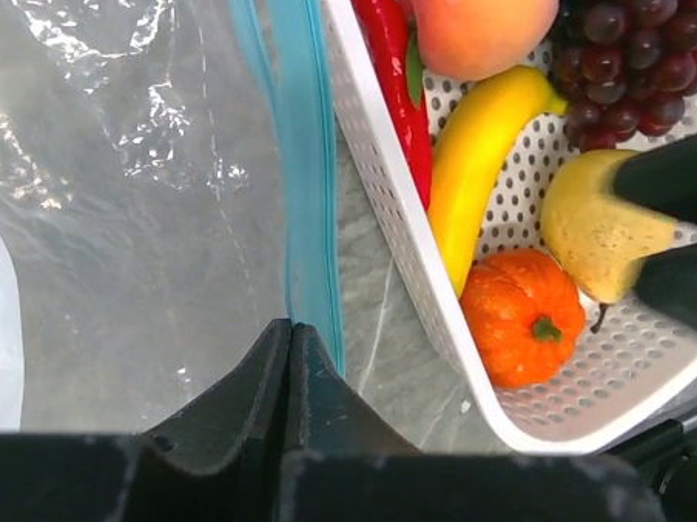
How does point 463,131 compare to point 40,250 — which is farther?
point 463,131

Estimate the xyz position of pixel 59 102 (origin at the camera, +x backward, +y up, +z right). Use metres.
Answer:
(-0.266, 0.072, -0.131)

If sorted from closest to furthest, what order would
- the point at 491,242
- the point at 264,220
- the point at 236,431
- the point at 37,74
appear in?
the point at 236,431 → the point at 37,74 → the point at 264,220 → the point at 491,242

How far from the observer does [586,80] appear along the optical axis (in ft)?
1.099

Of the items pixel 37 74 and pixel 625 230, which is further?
pixel 625 230

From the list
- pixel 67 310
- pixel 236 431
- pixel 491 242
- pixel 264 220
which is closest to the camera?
pixel 236 431

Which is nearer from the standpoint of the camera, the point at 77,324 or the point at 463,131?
the point at 77,324

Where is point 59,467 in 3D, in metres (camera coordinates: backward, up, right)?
(-0.032, -0.011, -0.016)

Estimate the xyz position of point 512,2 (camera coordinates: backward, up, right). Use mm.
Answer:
(-270, 115, 73)

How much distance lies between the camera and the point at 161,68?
11.16 inches

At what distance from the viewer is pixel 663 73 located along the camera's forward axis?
0.318 meters

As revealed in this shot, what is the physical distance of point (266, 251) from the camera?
0.323 metres

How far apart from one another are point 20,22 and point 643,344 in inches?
15.21

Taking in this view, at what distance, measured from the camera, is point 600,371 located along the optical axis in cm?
37.6

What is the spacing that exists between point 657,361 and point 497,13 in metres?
0.232

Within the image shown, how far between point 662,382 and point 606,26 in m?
0.202

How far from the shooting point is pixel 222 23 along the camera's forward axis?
0.293 metres

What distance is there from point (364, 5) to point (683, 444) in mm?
431

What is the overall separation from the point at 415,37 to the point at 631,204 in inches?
5.65

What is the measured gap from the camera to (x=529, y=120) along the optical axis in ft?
1.133

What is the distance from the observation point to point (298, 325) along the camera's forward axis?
141 millimetres

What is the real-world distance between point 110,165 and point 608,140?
280 mm

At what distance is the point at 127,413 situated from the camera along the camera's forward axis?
0.997ft
